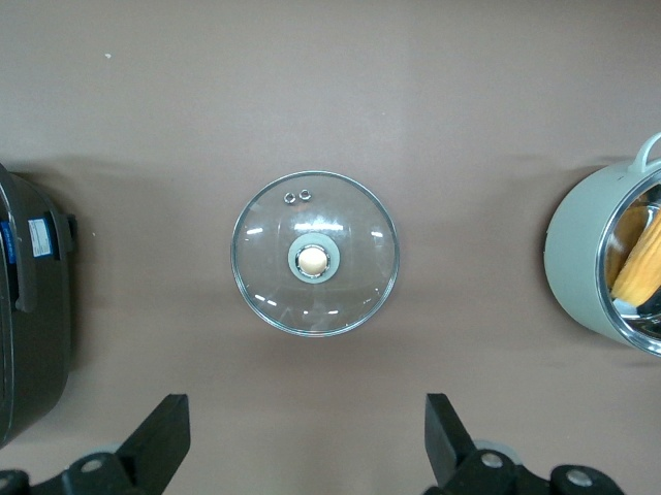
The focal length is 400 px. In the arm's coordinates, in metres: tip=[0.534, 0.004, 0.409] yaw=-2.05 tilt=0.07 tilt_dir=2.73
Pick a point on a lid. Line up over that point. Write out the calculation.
Lid: pixel (315, 246)
Spot straight below the gripper: (324, 256)
Offset right in the picture: about -0.012 m
Offset up in the picture: about 0.011 m
Picture right, in the arm's axes = (cos(yaw), sin(yaw)) = (cos(-2.05), sin(-2.05)) = (-0.461, -0.887)
Picture up, in the arm's axes = (-sin(yaw), cos(yaw)) = (0.887, -0.461)
Move = offset right * picture right + offset up * picture up = -0.012 * (-0.461, -0.887) + 0.011 * (0.887, -0.461) = (0.015, 0.006) m
Goal = tip + move = (0.534, 0.004) + (0.015, 0.006) = (0.549, 0.010) m
Distance to move = sqrt(0.015^2 + 0.006^2) = 0.016 m
Lined up before moving (within 0.02 m)? 0.016 < 0.02, so yes
